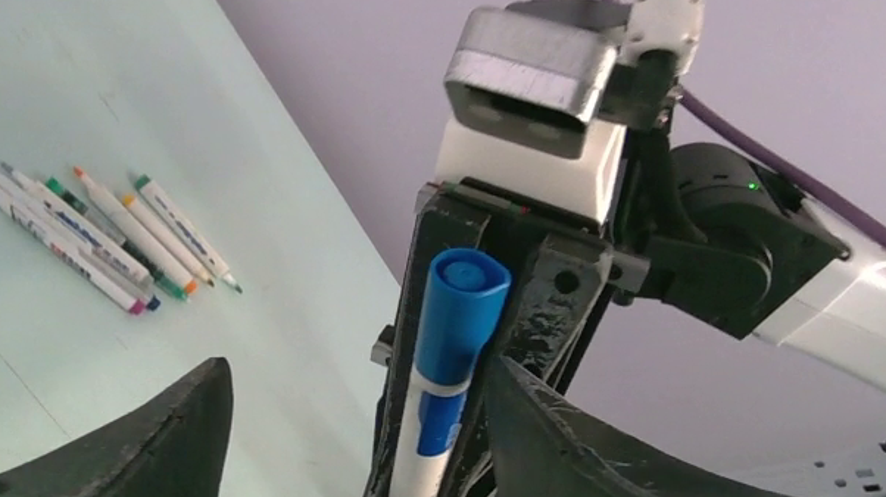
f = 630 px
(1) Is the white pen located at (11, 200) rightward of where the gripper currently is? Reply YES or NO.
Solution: NO.
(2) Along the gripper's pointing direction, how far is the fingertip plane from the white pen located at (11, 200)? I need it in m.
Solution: 0.194
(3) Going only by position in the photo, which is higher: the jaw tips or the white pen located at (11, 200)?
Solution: The white pen located at (11, 200).
